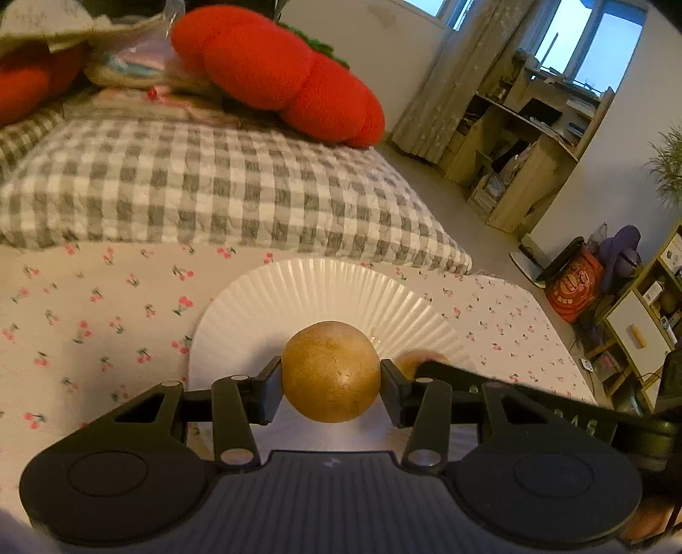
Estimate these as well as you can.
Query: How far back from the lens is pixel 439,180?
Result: 200 centimetres
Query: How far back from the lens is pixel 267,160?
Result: 30 centimetres
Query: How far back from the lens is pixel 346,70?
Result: 37 centimetres
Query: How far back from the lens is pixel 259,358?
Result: 20 centimetres
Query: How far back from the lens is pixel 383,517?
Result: 4 centimetres
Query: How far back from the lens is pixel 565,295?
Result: 124 centimetres
